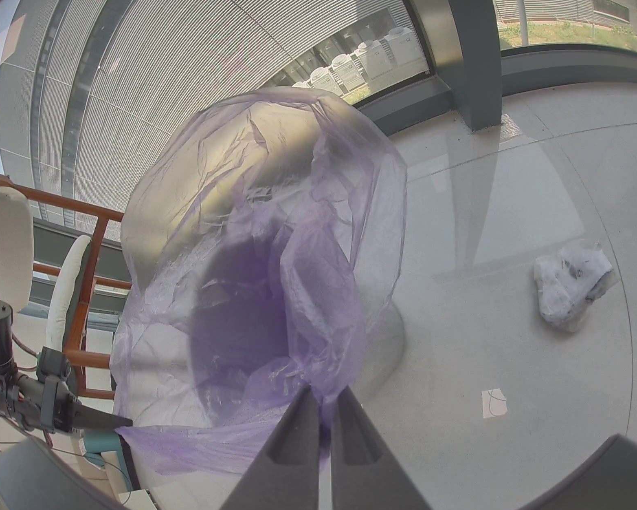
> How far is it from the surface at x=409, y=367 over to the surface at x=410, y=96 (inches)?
19.7
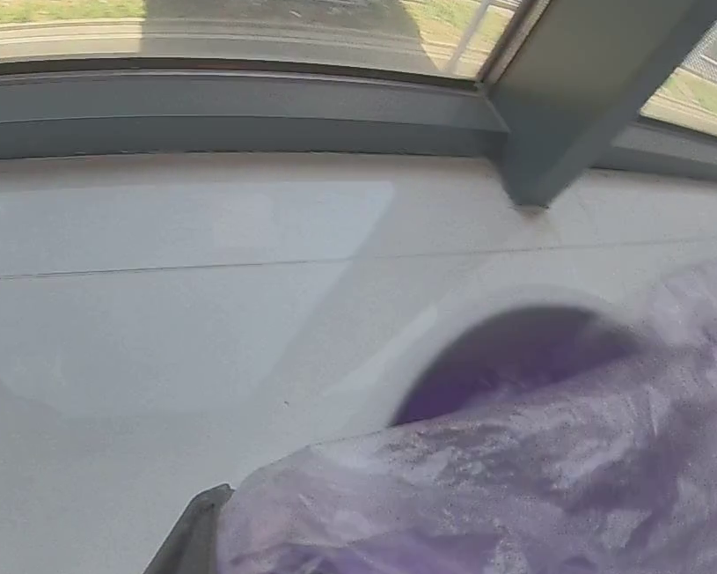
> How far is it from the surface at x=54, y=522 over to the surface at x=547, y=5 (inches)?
27.0
